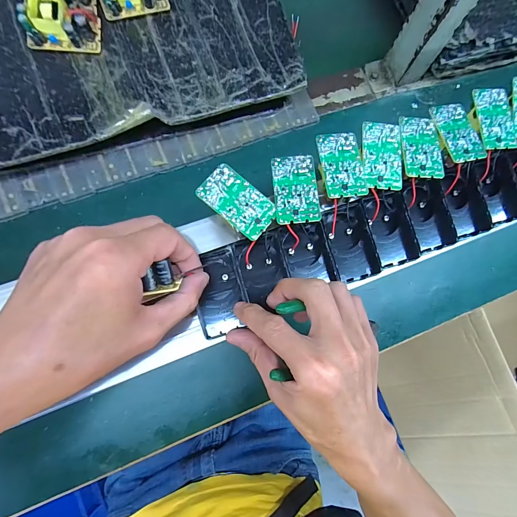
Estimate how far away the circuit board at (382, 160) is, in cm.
26.8
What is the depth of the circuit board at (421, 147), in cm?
27.2
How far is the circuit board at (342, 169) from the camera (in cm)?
26.2
